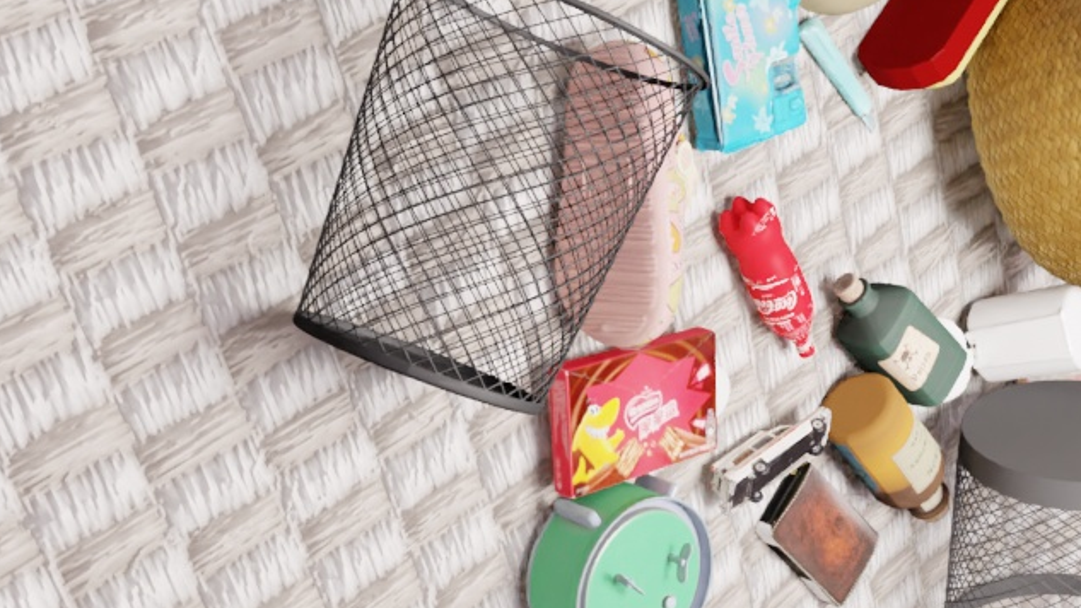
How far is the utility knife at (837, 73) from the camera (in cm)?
119.5
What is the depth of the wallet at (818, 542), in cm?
124.8
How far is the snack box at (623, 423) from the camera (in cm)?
106.0
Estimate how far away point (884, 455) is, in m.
1.24
